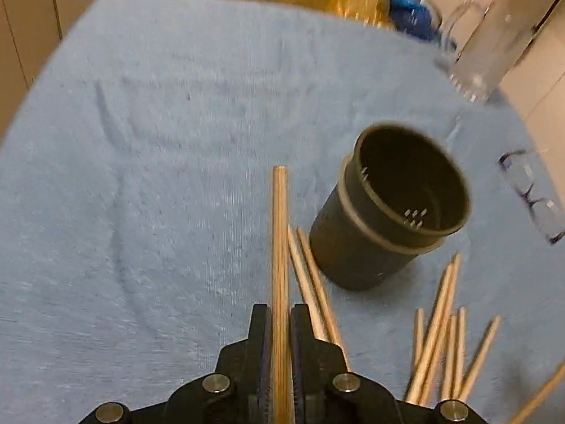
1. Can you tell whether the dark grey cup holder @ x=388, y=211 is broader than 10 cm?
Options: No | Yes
No
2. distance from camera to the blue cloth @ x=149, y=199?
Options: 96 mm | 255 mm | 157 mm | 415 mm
255 mm
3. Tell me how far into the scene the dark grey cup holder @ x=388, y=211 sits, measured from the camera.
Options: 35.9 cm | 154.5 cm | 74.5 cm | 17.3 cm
17.3 cm
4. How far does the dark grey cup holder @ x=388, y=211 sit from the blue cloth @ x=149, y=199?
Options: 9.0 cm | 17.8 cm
17.8 cm
